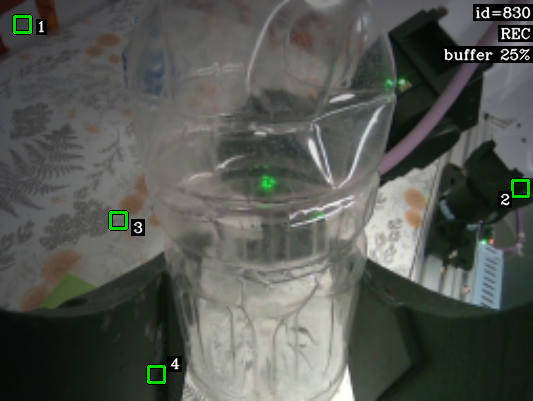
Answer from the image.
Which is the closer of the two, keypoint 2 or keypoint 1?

Keypoint 2.

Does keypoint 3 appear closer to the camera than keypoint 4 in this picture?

No.

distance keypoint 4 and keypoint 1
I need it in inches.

27.6 in.

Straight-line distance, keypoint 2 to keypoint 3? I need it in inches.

19.9 in.

